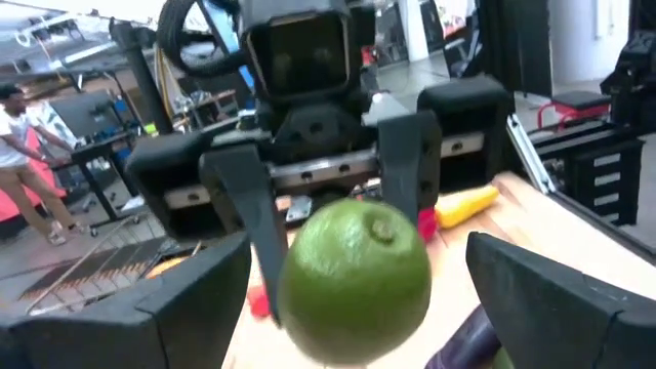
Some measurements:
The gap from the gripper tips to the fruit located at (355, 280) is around 2.5 cm.
